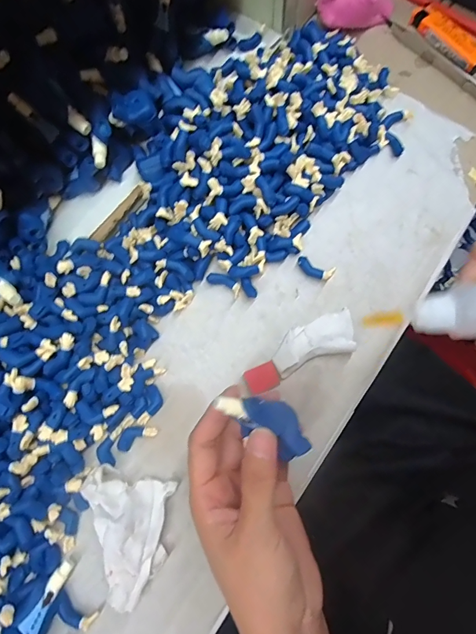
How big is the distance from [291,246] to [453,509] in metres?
0.228

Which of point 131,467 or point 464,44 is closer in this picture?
point 131,467

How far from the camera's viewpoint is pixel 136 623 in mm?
246

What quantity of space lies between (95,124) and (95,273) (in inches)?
4.06

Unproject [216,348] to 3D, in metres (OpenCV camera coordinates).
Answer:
(-0.016, 0.024, 0.294)

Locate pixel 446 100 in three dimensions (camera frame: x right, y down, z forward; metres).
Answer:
(0.185, -0.192, 0.350)

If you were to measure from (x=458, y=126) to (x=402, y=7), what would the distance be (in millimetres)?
137

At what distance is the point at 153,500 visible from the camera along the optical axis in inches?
10.24

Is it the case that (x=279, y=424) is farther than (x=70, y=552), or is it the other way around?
(x=70, y=552)

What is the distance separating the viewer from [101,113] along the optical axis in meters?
0.276

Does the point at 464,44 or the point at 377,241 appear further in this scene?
the point at 464,44

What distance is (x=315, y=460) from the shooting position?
0.892ft

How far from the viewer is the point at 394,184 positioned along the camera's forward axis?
1.075 feet

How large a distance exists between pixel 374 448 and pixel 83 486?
0.243m

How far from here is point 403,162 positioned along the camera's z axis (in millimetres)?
334

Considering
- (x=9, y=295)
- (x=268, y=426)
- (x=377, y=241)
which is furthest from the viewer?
(x=377, y=241)

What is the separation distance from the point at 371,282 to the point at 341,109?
0.138 metres

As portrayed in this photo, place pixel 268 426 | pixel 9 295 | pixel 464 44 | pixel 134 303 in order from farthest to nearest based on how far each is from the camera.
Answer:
pixel 464 44
pixel 134 303
pixel 9 295
pixel 268 426

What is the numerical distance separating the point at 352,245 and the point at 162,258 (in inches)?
5.89

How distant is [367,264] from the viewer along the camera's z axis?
308 millimetres

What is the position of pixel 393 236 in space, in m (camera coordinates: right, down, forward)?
(0.125, -0.065, 0.316)

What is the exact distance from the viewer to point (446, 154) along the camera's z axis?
333mm

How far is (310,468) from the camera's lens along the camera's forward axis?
0.270 metres
